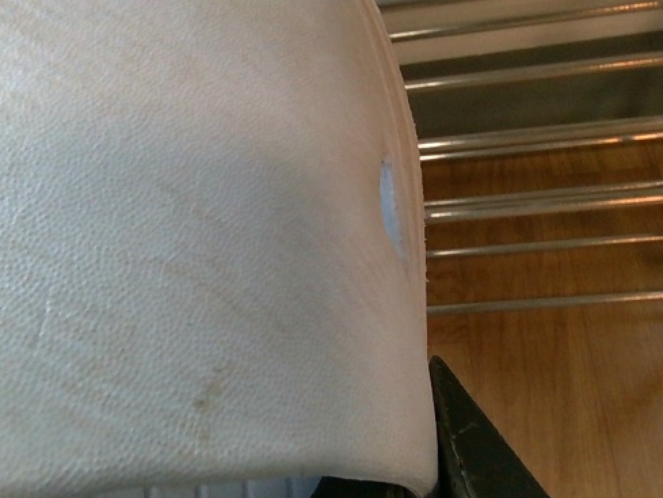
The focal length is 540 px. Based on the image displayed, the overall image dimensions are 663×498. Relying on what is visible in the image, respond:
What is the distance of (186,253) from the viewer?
6.2 centimetres

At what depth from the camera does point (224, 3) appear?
0.239 feet

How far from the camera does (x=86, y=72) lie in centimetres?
6.5

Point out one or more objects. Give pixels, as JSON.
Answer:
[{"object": "open multi-tier shoe rack", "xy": [586, 202]}]

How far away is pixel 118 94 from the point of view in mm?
65

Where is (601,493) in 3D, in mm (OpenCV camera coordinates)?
(229, 208, 438)

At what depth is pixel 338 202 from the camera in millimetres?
70

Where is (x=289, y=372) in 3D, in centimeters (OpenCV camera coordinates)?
(-0.5, 1.4, 6.2)

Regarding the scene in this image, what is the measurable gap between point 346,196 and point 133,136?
0.087 ft

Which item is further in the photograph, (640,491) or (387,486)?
(640,491)

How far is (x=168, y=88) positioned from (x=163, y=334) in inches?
1.15

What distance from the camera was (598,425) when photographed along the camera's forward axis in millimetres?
465

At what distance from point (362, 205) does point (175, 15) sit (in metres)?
0.03

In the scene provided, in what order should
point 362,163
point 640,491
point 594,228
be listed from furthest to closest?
point 594,228 → point 640,491 → point 362,163

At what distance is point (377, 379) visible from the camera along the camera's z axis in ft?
0.23

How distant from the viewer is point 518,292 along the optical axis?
1.765 feet

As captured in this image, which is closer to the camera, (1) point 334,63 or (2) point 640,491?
(1) point 334,63

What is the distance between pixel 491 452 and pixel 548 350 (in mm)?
480
